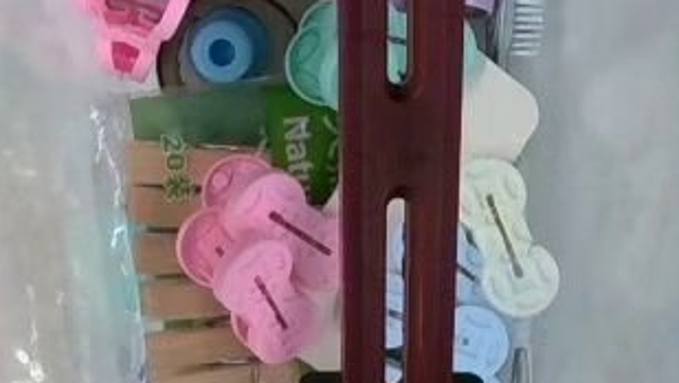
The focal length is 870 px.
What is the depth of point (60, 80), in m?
0.280
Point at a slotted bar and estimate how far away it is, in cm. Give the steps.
Location: (403, 113)
Edge pixels: (343, 182), (458, 182)
Apparent size = 458 - 343 = 115 px
True size ≈ 1.9 cm
Distance from the camera = focal length · true size / apparent size = 870 · 1.9 / 115 = 14.4 cm
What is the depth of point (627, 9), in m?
0.275
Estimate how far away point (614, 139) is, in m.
0.290
